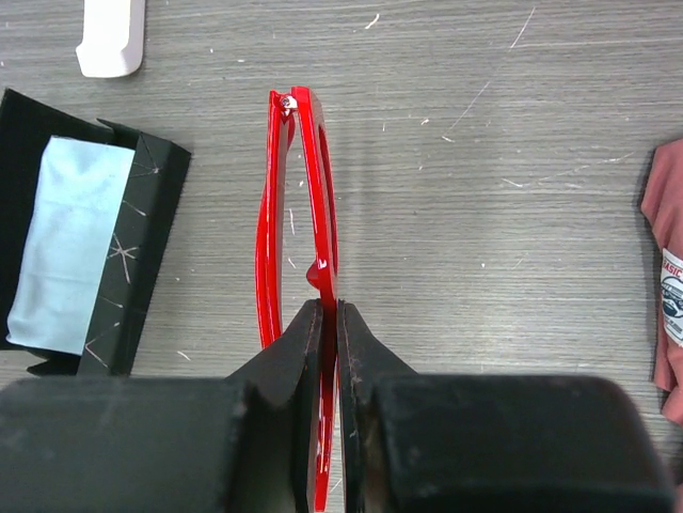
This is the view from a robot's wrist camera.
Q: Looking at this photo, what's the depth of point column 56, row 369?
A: 27.1 cm.
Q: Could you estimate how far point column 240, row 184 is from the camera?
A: 27.2 cm.
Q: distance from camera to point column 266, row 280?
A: 13.9 cm.
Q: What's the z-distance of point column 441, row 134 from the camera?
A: 25.9 cm.
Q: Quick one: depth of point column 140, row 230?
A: 25.0 cm.
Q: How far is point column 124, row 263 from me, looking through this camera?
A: 25.0 cm.
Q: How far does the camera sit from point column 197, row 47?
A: 27.6 cm.
